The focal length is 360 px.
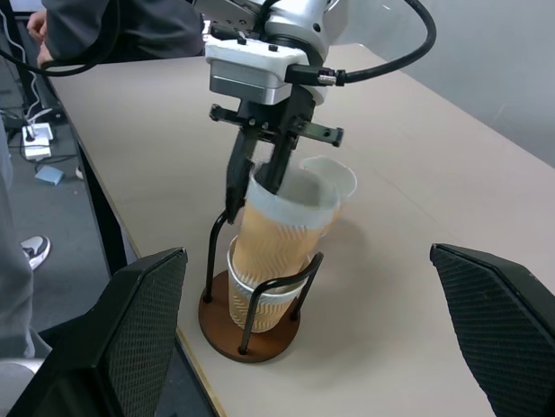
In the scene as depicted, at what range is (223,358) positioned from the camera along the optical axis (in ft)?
1.028

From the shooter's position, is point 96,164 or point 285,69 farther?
point 96,164

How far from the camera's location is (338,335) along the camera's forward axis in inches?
13.71

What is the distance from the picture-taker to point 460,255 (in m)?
0.092

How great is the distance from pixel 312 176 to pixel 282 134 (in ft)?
0.139

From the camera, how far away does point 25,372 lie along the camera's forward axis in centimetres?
37.0

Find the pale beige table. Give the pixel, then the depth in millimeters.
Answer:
[419,221], 492 millimeters

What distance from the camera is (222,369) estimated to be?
306 millimetres

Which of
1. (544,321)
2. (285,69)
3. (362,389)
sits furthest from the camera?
(362,389)

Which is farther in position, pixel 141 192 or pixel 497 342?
pixel 141 192

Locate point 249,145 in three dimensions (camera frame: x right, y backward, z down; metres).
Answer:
(-0.021, -0.271, -0.048)

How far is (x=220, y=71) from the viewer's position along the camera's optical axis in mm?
199

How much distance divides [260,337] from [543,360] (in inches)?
11.22

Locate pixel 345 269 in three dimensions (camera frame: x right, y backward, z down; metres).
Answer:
(0.078, -0.406, 0.070)

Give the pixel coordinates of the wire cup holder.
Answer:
(248, 319)

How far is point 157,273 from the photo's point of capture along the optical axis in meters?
0.081

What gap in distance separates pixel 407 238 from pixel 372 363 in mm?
187

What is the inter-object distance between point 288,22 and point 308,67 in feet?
0.183

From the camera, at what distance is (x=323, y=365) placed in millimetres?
325
